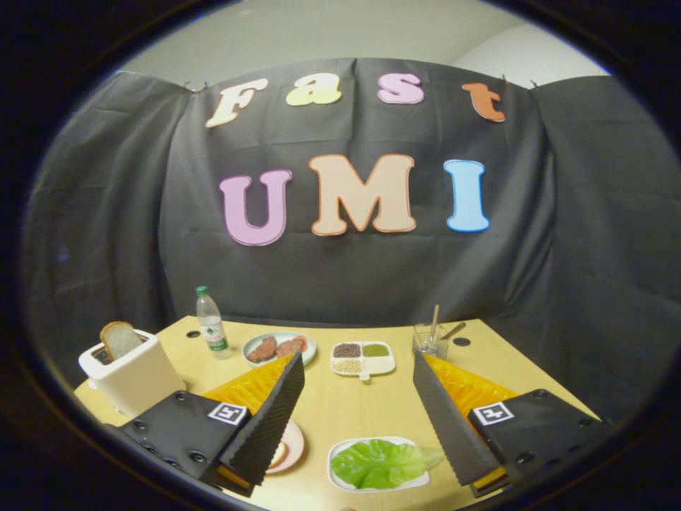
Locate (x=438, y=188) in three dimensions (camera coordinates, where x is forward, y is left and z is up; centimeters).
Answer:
(77.8, -35.5, 29.1)

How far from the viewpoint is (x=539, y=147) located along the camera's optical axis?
24.45 inches

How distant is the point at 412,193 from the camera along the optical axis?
0.790 meters

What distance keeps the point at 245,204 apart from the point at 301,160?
291 mm

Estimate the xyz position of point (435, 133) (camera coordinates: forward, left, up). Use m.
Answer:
(0.744, -0.354, 0.563)

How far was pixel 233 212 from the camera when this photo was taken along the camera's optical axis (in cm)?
85.4

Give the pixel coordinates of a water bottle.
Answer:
(211, 323)

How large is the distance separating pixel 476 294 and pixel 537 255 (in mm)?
339

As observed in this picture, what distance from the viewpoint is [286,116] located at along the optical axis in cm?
78.5

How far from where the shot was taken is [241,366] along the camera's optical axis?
0.513 metres

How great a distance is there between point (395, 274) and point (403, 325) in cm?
23.9

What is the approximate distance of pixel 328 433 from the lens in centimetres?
29.0

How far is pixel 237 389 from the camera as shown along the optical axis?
8.9 cm

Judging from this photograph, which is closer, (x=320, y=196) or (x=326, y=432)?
(x=326, y=432)

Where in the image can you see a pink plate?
(291, 448)

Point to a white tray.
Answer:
(341, 483)

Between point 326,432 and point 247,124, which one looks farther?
point 247,124

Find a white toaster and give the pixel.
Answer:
[131, 375]

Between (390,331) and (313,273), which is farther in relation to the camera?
(313,273)

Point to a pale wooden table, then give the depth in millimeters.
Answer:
[347,408], 365 millimeters

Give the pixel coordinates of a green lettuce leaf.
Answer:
(381, 461)

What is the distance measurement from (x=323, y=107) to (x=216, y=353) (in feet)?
3.458

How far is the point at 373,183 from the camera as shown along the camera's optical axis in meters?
0.794
